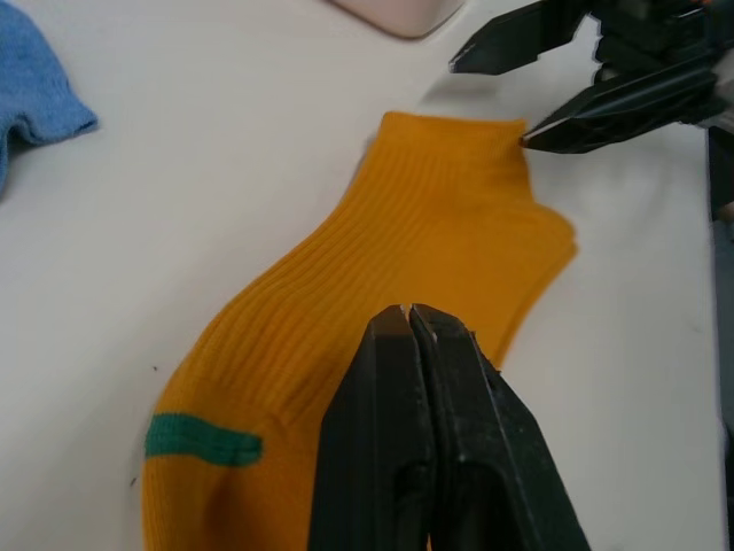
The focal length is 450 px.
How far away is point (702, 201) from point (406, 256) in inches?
10.25

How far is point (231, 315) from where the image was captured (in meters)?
0.125

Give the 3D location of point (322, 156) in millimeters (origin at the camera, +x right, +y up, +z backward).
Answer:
(-20, 53, -203)

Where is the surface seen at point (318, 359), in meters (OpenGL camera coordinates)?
(-0.013, -0.022, -0.116)

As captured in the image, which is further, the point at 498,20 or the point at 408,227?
the point at 498,20

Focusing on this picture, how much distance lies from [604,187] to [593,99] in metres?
0.092

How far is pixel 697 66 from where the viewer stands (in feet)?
0.601

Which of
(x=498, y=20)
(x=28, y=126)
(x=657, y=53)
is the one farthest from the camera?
(x=498, y=20)

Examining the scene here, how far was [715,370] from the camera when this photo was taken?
0.699ft

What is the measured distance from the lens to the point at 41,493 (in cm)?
10.6

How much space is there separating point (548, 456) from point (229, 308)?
95 millimetres

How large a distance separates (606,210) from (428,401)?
231mm

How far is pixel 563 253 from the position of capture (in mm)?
202

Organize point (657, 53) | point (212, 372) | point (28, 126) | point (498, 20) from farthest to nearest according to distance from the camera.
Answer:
point (498, 20), point (657, 53), point (28, 126), point (212, 372)

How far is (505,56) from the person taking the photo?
0.260 m

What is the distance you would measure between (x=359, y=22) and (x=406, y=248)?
0.206 metres

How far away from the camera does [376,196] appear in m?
0.179

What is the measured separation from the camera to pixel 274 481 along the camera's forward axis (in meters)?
0.103

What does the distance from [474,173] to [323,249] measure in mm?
92

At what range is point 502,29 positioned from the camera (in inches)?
9.69

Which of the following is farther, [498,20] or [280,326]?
[498,20]

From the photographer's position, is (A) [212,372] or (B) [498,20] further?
(B) [498,20]

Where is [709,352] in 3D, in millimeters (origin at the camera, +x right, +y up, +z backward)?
(168, -38, -219)
